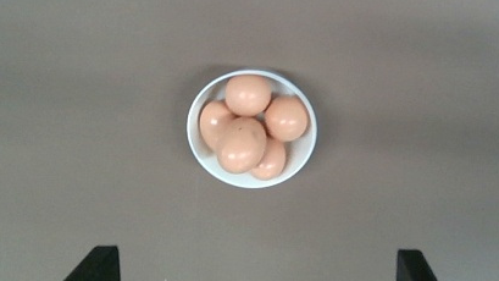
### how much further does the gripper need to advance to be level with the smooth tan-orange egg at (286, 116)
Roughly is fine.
26 centimeters.

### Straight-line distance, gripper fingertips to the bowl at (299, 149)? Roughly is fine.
29 centimeters.

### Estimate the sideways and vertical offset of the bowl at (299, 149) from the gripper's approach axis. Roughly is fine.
Right 2 centimeters, down 3 centimeters.

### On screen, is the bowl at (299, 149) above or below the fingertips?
Above.

